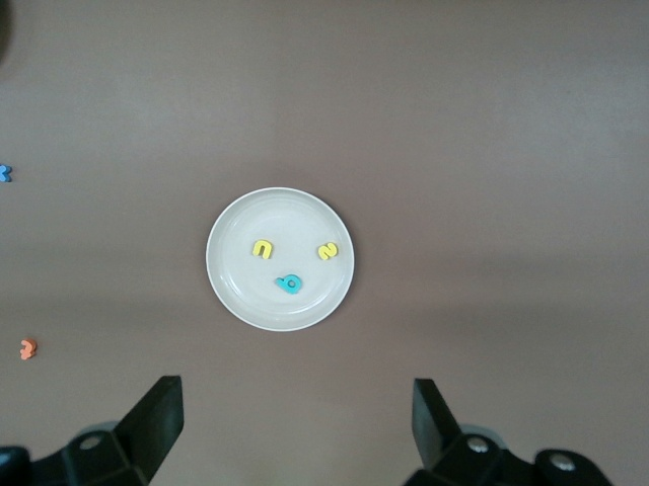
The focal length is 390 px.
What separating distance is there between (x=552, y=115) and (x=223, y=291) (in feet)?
1.63

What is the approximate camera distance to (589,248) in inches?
21.09

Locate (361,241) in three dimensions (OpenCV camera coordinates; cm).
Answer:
(4.8, -0.4, 54.4)

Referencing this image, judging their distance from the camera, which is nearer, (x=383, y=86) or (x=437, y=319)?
(x=383, y=86)

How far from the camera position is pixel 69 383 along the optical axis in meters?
0.60

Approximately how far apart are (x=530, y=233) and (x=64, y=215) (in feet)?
2.14

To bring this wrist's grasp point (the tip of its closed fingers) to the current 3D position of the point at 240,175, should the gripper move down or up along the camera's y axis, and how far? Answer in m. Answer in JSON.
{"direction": "up", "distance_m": 0.153}

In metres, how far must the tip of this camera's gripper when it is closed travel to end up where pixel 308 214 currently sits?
0.38

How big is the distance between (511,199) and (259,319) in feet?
1.26

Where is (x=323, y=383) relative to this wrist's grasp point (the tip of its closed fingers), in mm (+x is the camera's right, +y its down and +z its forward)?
(6, 148, 423)

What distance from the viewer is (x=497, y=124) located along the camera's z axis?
0.51 meters

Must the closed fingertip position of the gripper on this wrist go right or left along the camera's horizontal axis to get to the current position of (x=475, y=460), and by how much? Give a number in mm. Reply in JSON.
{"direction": "right", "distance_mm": 48}

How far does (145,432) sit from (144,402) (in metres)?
0.01

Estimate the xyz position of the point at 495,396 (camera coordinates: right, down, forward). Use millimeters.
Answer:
(251, 227, 581)

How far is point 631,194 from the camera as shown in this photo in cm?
52.1

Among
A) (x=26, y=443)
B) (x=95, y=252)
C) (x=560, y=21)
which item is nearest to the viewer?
(x=560, y=21)

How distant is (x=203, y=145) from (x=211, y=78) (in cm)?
8.7

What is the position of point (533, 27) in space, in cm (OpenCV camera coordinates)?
(25.9, -27.2, 48.6)

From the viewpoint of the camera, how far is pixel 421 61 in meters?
0.50

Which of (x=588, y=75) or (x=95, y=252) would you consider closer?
(x=588, y=75)

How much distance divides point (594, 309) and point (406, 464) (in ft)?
1.19

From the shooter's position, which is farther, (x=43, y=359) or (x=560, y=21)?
(x=43, y=359)

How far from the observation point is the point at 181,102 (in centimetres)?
51.7

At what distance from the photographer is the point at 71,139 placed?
53.1 cm

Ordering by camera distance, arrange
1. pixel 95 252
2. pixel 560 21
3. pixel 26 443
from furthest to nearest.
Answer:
pixel 26 443 → pixel 95 252 → pixel 560 21

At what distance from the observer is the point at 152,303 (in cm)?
57.2

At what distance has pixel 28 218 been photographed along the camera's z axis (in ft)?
1.81
